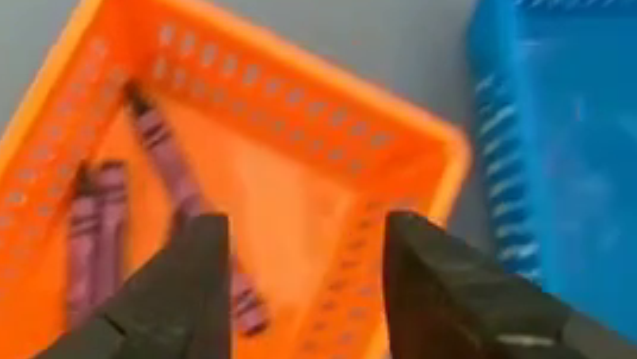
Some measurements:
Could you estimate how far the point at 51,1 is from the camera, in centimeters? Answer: 25.8
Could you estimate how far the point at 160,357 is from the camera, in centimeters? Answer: 6.7
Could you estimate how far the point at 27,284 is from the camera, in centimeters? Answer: 24.1
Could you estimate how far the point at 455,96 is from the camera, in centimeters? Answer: 27.9
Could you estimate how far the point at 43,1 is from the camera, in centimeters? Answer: 25.7
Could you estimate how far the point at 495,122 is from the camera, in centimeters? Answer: 25.1
